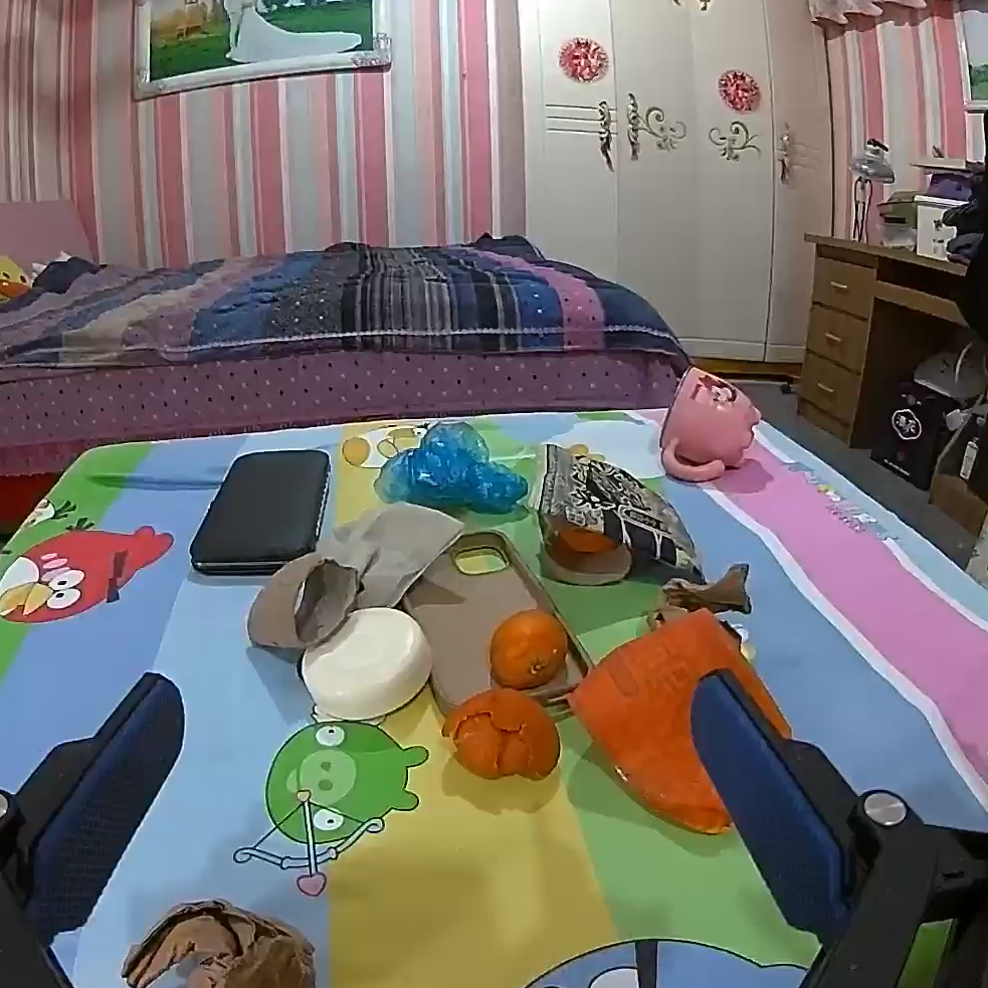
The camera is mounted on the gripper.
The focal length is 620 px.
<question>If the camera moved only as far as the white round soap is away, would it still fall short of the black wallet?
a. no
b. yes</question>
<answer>b</answer>
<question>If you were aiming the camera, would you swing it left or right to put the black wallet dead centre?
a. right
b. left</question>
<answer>b</answer>
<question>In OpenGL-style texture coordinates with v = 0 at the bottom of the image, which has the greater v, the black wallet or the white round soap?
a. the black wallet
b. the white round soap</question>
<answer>a</answer>
